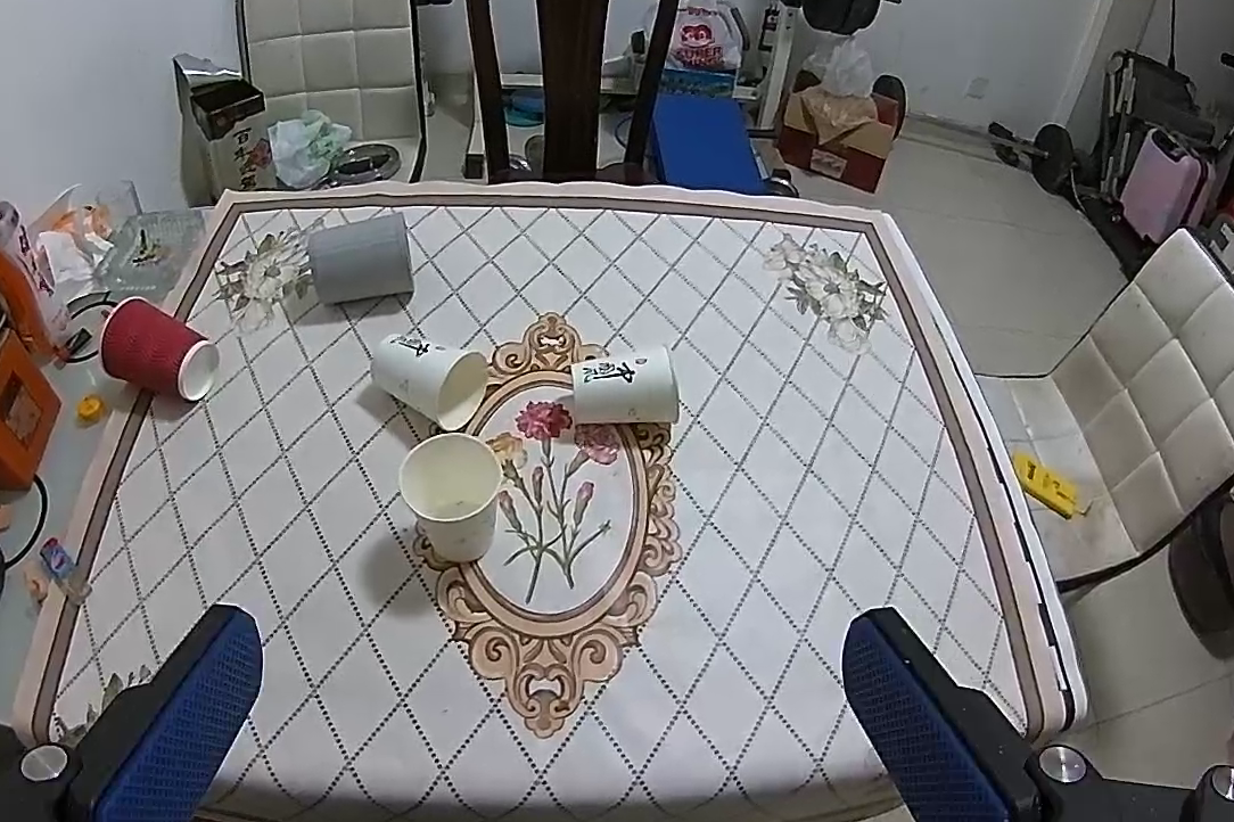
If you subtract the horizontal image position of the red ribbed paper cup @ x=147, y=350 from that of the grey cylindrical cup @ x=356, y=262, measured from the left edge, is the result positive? yes
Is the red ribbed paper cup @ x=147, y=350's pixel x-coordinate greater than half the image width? no
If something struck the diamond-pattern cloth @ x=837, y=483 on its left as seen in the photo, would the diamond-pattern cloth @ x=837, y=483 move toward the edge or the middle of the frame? the edge
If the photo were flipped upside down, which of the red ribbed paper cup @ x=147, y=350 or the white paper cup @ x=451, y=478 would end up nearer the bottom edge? the red ribbed paper cup
